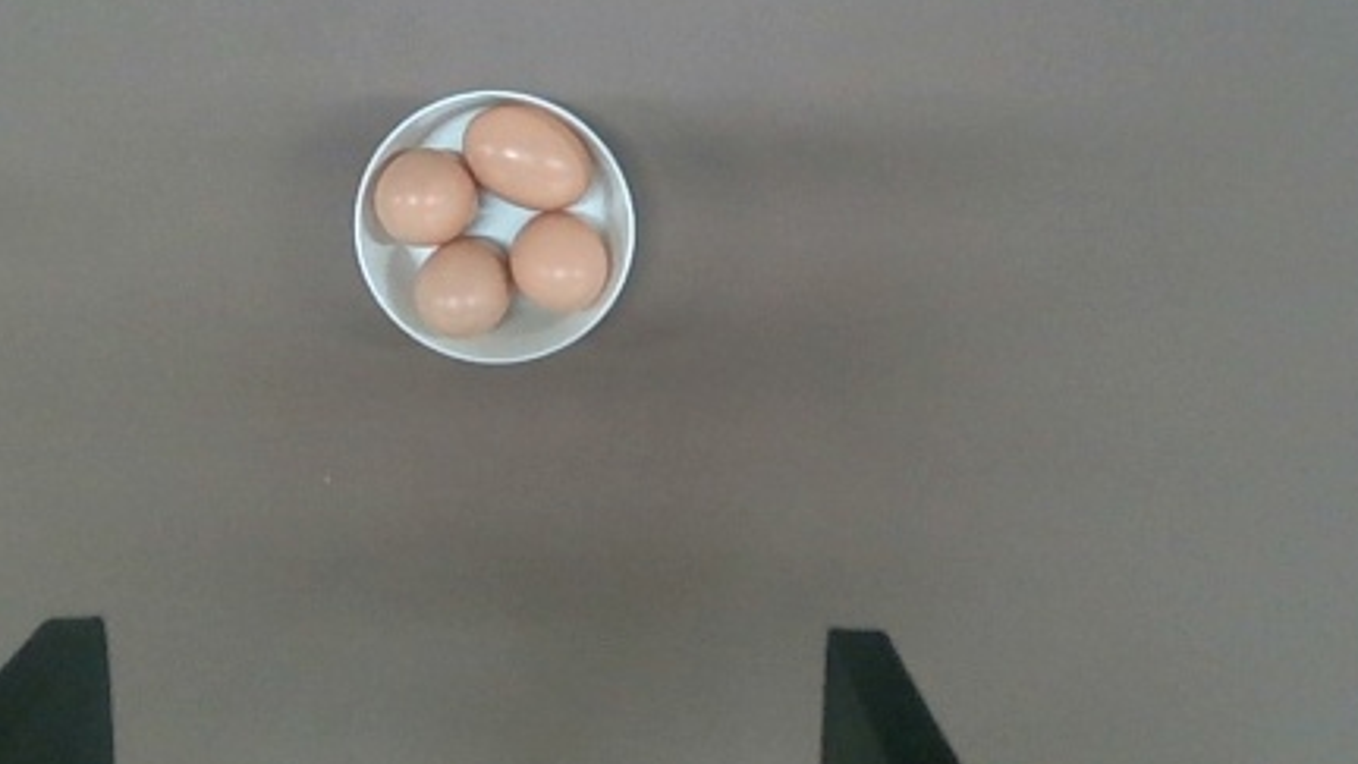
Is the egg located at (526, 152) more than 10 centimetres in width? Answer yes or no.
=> no
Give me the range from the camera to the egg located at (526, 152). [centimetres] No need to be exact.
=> I'd say 51 centimetres.
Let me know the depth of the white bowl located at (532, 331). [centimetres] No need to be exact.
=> Looks like 54 centimetres.
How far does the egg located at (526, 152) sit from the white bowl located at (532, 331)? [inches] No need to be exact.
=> Around 3 inches, point to point.
